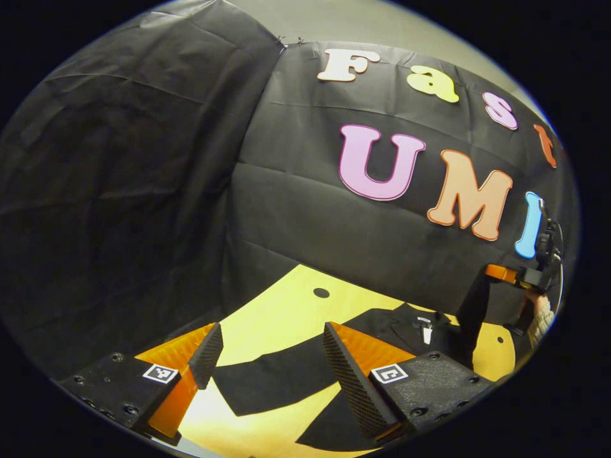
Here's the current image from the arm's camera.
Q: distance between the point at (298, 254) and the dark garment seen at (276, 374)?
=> 58.1 centimetres
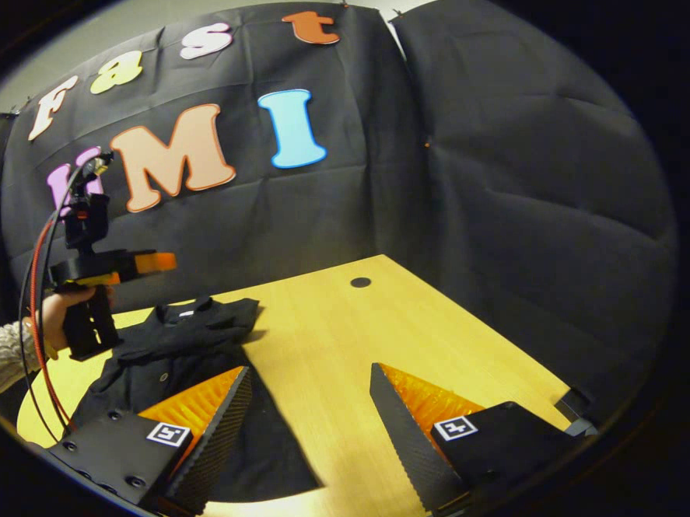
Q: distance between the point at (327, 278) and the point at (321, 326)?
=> 22.8 centimetres
